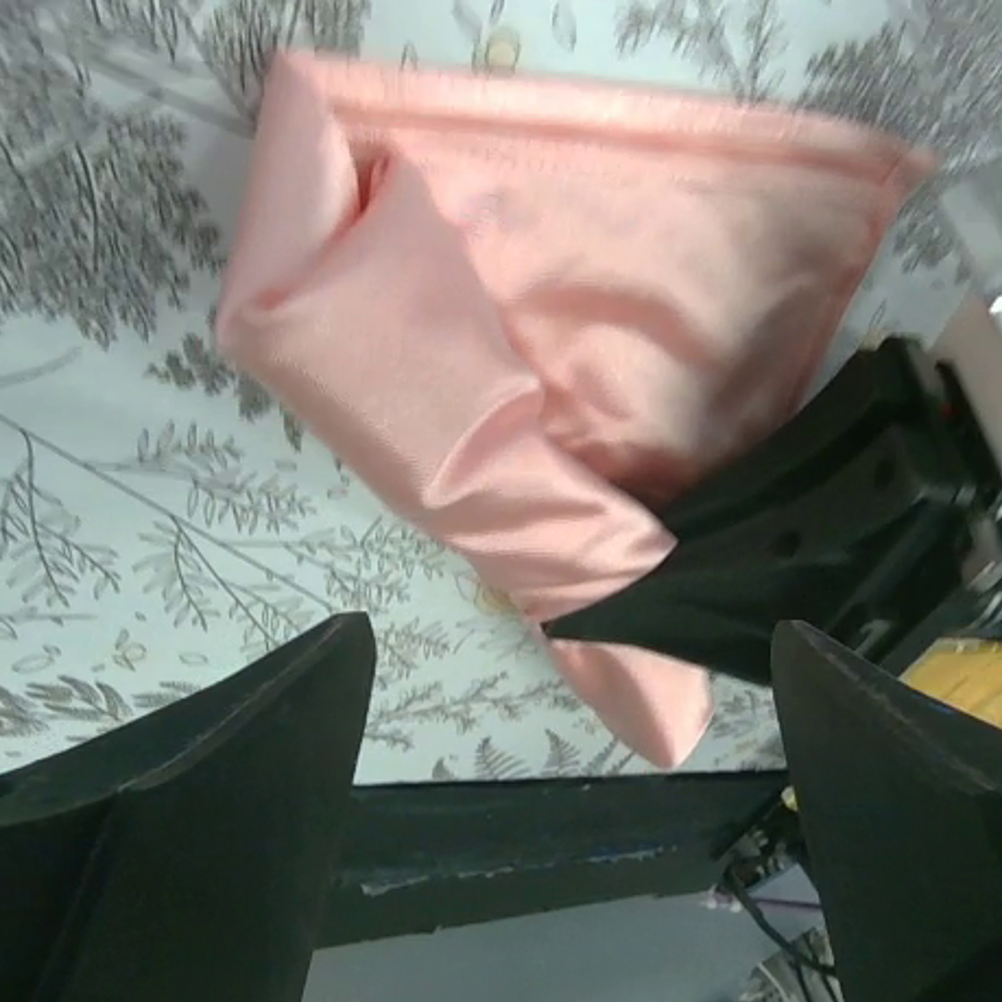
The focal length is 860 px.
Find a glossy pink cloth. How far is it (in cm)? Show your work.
Location: (538, 295)
Opposite edges: (503, 590), (604, 85)
Size in pixels = √((604 − 503)² + (590 − 85)²) = 515 px
True size ≈ 13.1 cm
Depth = focal length × true size / size in pixels = 860 × 13.1 / 515 = 21.9 cm
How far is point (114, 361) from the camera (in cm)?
17.9
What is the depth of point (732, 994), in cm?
93.4
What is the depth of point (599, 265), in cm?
21.5
